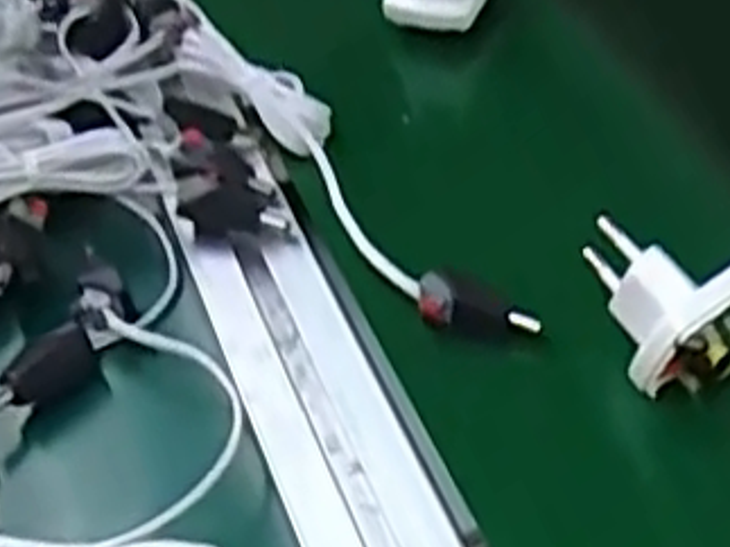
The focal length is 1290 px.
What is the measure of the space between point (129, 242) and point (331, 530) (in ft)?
0.50

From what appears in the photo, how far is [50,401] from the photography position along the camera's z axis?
0.41 meters

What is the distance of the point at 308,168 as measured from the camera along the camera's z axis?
0.48 meters

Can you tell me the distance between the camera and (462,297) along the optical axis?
405 millimetres

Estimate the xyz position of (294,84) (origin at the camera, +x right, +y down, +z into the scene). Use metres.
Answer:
(-0.027, -0.072, 0.492)

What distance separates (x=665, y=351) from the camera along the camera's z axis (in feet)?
1.18

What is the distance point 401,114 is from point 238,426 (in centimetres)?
16.5

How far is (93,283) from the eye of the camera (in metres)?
0.42

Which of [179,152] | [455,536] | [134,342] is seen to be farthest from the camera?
[179,152]

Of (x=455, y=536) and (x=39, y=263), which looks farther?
(x=39, y=263)

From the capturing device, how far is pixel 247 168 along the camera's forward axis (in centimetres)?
46.6

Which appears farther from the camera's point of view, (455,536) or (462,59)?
(462,59)

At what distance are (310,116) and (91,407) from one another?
0.479 ft

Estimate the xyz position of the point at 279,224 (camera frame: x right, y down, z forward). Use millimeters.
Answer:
(-30, -17, 450)

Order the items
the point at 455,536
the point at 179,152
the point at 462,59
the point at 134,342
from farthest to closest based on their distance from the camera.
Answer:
the point at 462,59
the point at 179,152
the point at 134,342
the point at 455,536

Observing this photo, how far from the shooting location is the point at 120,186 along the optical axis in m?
0.46

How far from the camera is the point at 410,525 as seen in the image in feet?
1.18

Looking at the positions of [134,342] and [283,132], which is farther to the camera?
[283,132]

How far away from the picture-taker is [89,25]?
0.54 meters

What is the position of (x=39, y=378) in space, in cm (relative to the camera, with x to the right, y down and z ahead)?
(-10.1, 3.2, 40.9)

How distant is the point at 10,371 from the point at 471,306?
142 mm

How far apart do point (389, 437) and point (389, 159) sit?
146 millimetres
